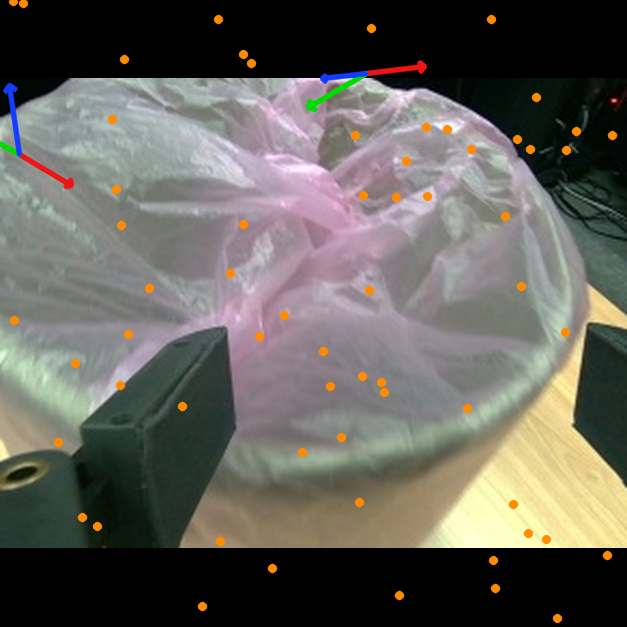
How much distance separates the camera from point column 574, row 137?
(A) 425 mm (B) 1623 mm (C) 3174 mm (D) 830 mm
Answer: (B)
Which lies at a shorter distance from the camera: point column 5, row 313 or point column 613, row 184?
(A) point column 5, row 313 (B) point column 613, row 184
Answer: (A)
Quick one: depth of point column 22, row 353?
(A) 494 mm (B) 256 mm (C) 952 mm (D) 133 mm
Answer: (D)
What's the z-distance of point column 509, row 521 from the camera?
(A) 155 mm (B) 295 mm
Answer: (B)
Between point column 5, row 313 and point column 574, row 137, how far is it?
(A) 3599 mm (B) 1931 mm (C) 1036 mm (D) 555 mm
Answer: (B)
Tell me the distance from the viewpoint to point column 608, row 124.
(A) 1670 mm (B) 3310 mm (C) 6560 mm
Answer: (A)
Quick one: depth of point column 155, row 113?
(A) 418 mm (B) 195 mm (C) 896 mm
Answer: (B)
